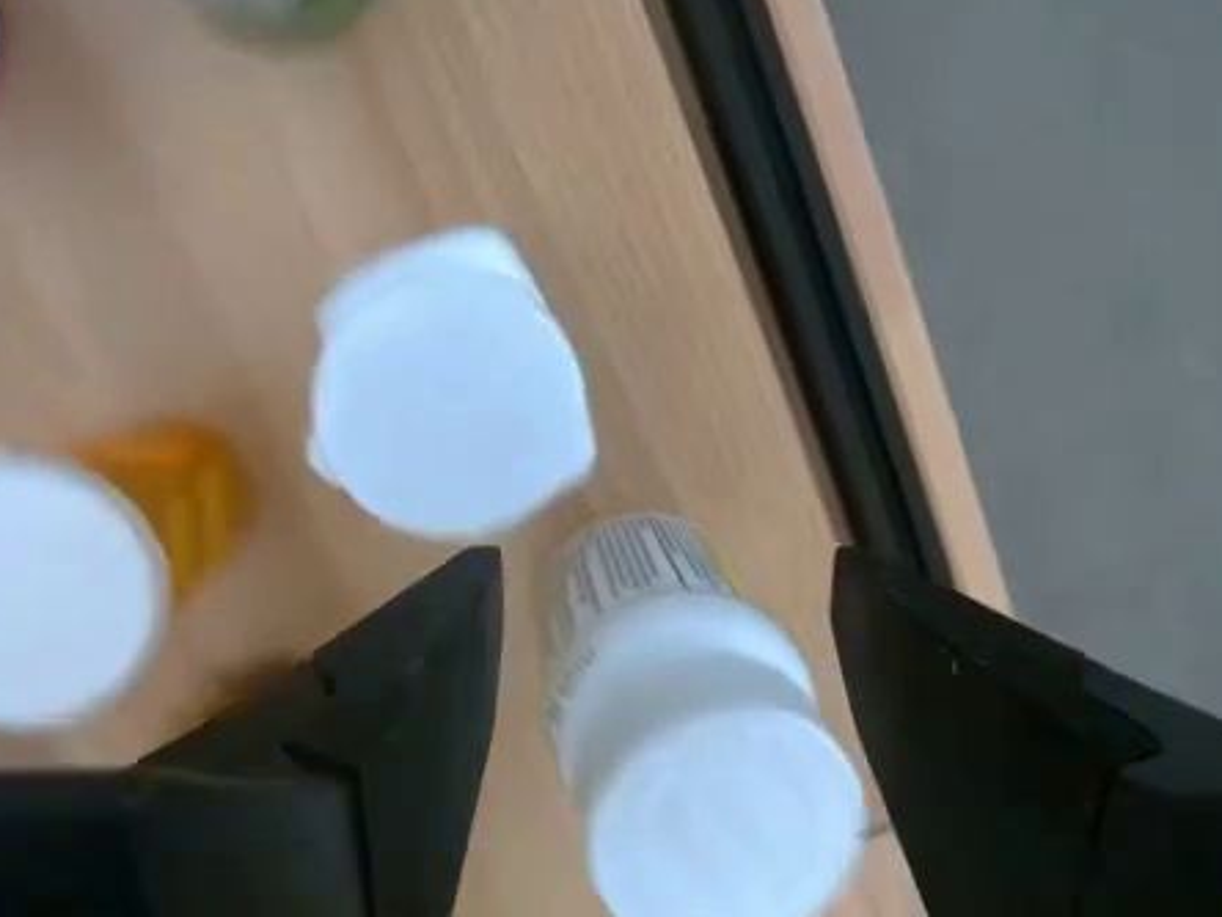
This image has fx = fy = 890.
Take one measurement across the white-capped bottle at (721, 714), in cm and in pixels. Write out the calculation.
True size ≈ 4.4 cm
Opposite edges: (559, 762), (813, 688)
Apparent size = √((813 − 559)² + (762 − 688)²) = 265 px
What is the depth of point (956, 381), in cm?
106.9
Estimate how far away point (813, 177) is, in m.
0.234
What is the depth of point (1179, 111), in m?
1.042
